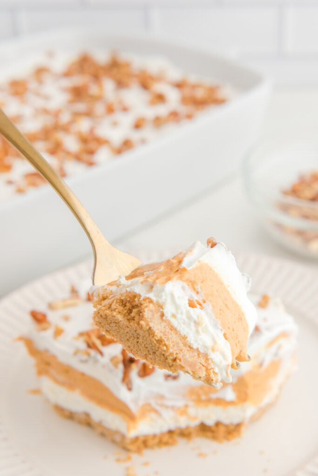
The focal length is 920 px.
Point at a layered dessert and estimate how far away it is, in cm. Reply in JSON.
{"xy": [151, 389], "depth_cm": 31.2}
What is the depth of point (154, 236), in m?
0.435
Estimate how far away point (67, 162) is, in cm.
43.5
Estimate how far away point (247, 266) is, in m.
0.384
